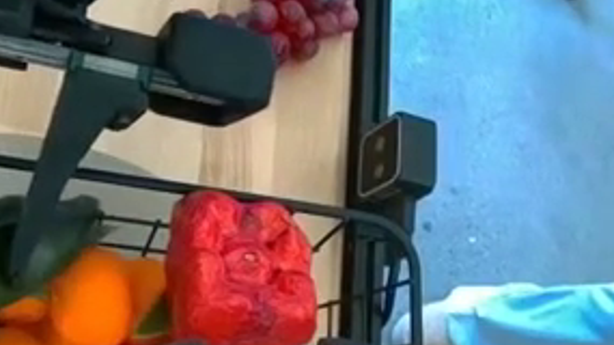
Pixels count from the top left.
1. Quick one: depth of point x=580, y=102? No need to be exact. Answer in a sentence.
The estimated depth of point x=580, y=102 from the camera is 2.1 metres.
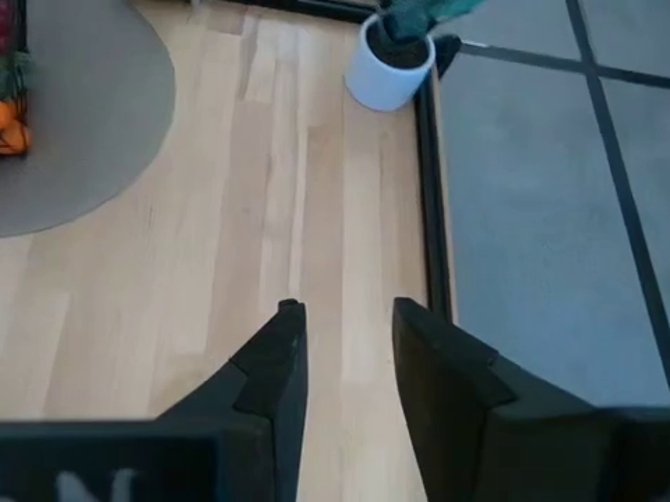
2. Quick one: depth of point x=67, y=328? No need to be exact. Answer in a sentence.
The estimated depth of point x=67, y=328 from the camera is 0.4 metres.
